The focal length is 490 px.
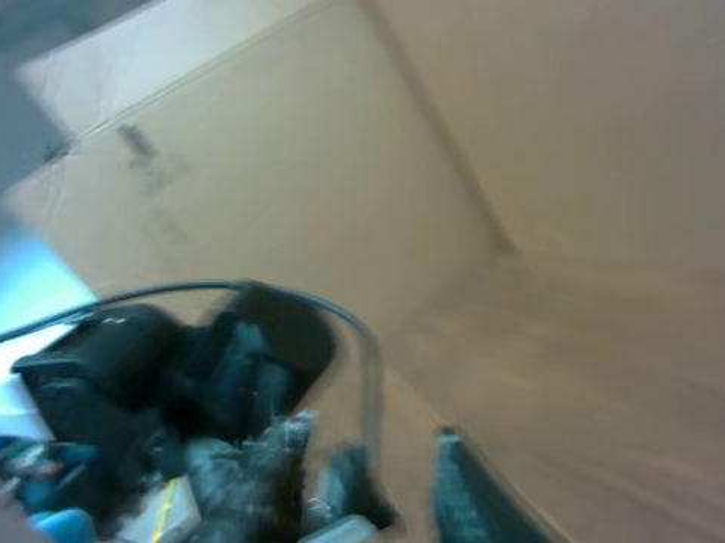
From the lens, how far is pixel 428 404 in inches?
30.92

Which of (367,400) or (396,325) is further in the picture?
(396,325)

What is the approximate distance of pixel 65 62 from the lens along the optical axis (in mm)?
938

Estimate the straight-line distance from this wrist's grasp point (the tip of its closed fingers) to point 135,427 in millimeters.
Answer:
213

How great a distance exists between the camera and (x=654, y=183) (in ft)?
2.01

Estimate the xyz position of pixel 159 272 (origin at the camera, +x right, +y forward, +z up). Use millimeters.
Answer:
(-410, 1000, -2)

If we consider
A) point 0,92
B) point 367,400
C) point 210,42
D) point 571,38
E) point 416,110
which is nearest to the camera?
point 571,38

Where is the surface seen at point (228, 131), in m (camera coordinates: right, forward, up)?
(-0.272, 1.004, 0.285)

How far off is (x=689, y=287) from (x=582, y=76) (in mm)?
321

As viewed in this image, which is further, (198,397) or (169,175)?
(169,175)

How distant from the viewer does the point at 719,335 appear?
54.7 centimetres

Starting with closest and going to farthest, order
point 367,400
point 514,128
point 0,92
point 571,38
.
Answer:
point 571,38 < point 514,128 < point 367,400 < point 0,92

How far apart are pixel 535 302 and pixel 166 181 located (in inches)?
29.52

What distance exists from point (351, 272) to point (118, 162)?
51.4 cm

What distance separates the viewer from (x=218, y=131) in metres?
1.00

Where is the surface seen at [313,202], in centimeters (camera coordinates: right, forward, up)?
(-10.4, 104.8, 14.6)

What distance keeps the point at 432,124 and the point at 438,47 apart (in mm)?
219

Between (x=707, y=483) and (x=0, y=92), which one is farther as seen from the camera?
(x=0, y=92)

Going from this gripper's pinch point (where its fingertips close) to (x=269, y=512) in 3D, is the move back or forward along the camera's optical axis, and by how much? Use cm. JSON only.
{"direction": "back", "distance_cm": 3.4}

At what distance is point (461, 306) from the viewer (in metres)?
1.04

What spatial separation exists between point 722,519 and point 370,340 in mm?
756

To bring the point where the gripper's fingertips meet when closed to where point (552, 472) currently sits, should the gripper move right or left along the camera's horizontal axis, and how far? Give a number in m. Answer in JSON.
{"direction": "right", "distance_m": 0.202}

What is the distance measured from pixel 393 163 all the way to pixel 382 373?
1.489ft

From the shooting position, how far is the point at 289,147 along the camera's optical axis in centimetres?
103.1

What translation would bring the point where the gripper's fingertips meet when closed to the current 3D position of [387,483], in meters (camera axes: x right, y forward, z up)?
(0.032, 0.579, -0.258)

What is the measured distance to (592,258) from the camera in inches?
32.61

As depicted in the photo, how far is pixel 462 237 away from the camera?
1.12m
